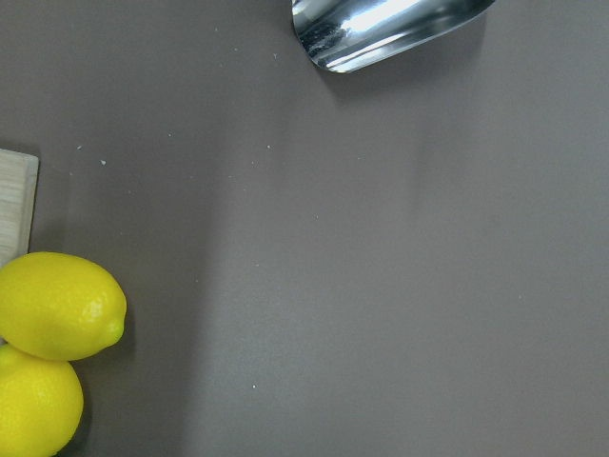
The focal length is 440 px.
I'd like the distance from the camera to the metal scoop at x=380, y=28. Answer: 290 millimeters.
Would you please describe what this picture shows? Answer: Two yellow lemons and the corner of a light wooden object are at the left of a plain grey-brown surface, with a shiny metal scoop at the top.
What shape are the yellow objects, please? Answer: Oval, with a pointed tip
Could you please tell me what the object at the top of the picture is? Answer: A shiny metal scoop
